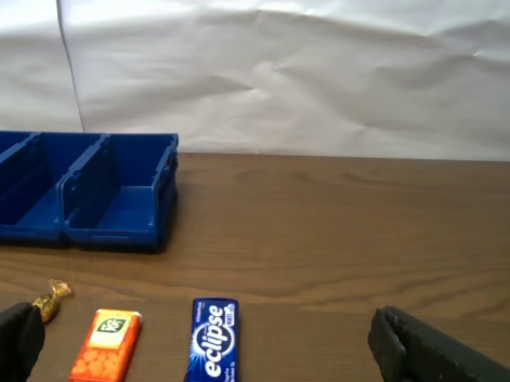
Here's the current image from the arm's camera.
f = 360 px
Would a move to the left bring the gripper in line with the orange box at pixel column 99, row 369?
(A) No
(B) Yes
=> (B) Yes
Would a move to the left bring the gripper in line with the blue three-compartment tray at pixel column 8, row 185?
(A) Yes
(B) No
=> (A) Yes
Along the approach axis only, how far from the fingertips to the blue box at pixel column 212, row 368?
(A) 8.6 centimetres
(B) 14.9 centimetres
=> (A) 8.6 centimetres
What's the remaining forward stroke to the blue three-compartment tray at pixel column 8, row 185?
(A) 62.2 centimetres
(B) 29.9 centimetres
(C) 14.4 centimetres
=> (B) 29.9 centimetres
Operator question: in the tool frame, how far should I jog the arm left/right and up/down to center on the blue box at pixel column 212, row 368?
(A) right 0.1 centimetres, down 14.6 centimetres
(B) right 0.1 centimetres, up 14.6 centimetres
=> (A) right 0.1 centimetres, down 14.6 centimetres
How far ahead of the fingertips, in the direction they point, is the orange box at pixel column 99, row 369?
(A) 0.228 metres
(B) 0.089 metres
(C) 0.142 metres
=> (B) 0.089 metres
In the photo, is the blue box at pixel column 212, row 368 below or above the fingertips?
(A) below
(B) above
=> (A) below
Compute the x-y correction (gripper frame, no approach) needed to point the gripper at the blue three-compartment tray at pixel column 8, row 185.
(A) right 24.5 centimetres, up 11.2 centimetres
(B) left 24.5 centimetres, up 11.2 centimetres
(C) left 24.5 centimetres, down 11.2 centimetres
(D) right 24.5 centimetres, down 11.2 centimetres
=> (C) left 24.5 centimetres, down 11.2 centimetres
